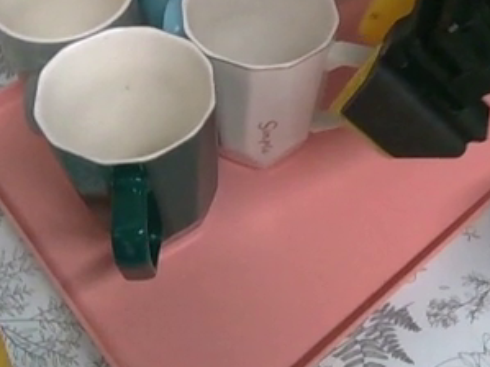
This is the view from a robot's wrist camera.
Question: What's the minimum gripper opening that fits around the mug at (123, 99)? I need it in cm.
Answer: 7.6 centimeters

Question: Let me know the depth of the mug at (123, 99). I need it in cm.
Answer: 33.0 centimeters

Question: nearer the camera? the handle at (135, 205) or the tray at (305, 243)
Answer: the handle

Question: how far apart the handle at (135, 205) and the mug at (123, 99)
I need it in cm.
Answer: 7.6 centimeters

